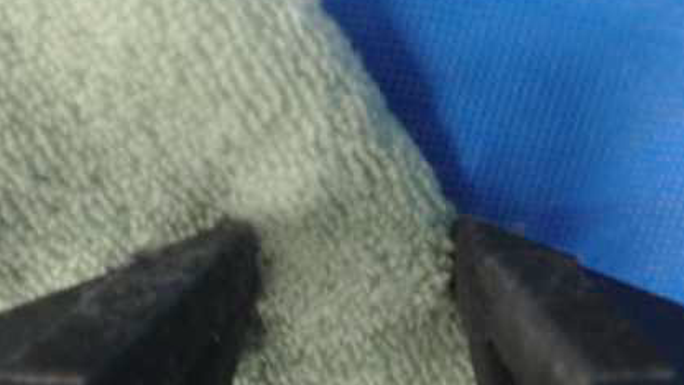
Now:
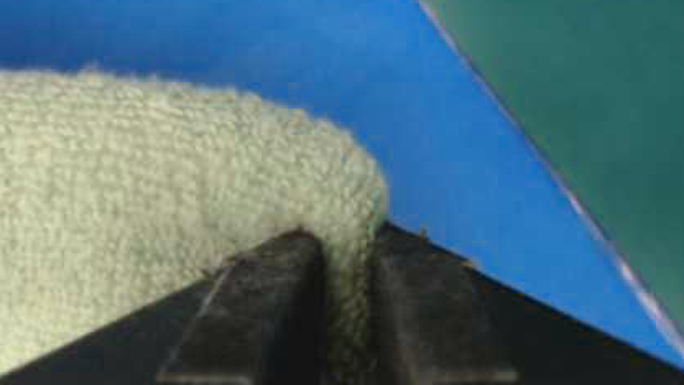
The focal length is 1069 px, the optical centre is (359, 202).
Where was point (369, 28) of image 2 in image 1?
out of view
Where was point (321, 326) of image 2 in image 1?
moved
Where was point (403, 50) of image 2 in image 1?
out of view
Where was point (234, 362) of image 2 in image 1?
on the gripper
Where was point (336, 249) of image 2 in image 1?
moved
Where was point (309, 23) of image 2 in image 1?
out of view
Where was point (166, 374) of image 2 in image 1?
on the gripper
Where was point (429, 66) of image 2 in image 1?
out of view
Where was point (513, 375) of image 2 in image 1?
on the gripper
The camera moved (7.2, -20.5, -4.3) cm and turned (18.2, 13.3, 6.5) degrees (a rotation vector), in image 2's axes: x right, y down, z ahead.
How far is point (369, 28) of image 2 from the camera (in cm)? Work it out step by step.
In image 1: out of view, so can't triangulate
Depth by eye ≈ 27.5 cm
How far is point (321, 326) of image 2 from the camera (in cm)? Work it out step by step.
In image 1: it moved, so can't triangulate
Depth by eye ≈ 15.0 cm
